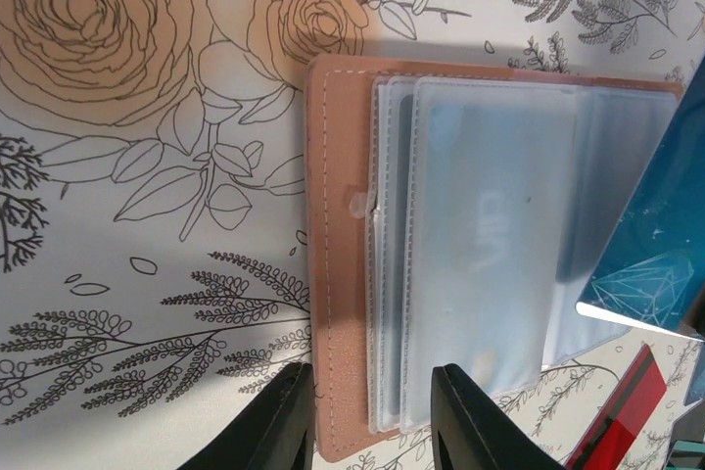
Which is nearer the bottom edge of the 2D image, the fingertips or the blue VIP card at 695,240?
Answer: the fingertips
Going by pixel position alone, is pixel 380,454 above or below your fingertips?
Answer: below
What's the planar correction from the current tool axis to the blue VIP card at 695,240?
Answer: 3.8 inches to the right; 0.6 inches up
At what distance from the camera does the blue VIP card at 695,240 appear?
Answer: 5.0 inches
